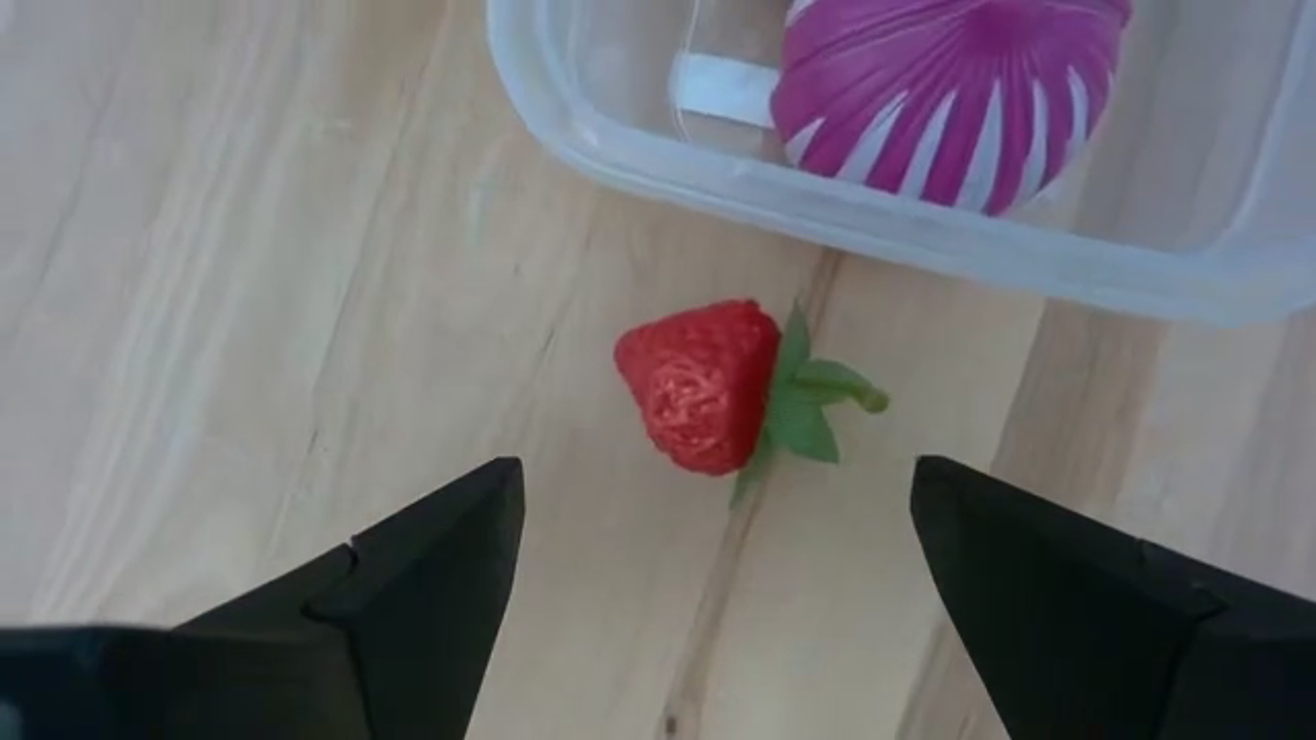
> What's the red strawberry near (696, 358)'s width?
1.0 inches
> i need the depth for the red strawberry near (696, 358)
4.5 inches
